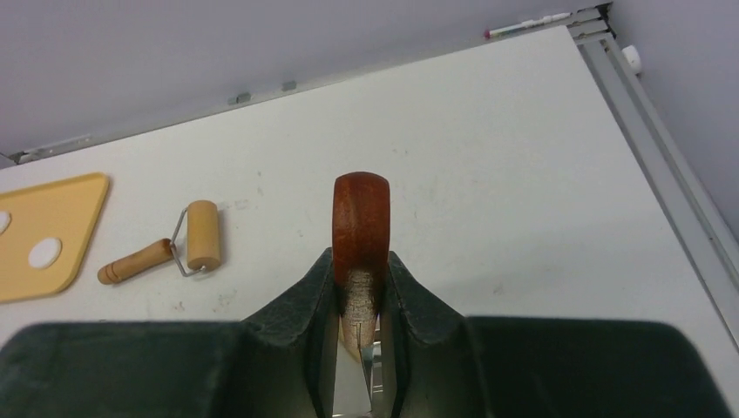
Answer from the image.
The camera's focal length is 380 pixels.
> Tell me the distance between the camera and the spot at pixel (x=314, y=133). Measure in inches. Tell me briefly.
23.0 in or so.
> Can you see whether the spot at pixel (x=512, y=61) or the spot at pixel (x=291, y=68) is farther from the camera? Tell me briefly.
I think the spot at pixel (x=291, y=68).
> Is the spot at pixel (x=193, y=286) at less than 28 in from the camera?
Yes.
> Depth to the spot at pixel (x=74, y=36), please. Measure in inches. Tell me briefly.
Looks like 22.8 in.
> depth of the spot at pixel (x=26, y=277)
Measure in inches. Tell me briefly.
Roughly 23.5 in from the viewpoint.
